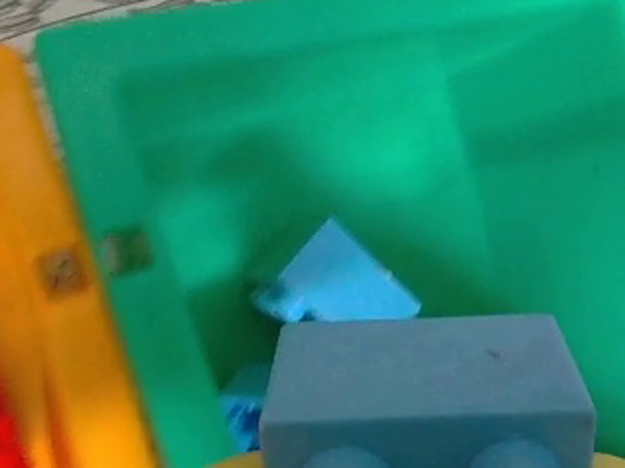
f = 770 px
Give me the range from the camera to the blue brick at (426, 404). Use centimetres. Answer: 7.3 centimetres
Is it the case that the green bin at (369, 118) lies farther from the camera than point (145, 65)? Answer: yes
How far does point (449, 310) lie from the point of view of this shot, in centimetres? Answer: 21.4 centimetres
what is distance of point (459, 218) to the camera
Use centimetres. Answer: 21.5 centimetres
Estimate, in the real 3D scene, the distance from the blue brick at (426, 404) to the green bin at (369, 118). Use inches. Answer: 5.6 inches
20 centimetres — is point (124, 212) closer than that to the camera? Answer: yes
